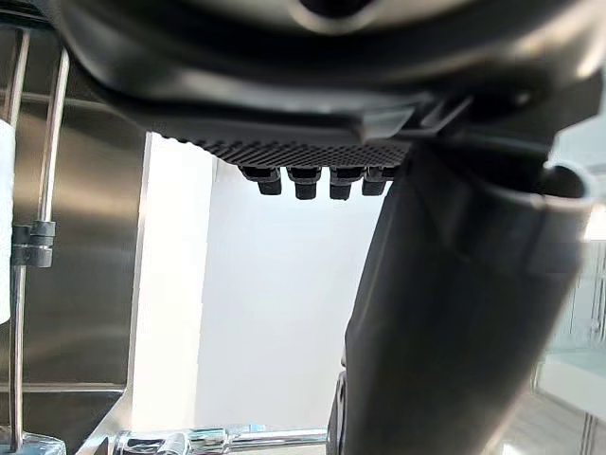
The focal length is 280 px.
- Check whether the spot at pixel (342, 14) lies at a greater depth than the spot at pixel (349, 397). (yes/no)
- No.
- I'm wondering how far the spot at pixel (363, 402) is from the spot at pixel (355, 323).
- approx 1.7 centimetres
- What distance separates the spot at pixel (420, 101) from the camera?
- About 4.8 centimetres.
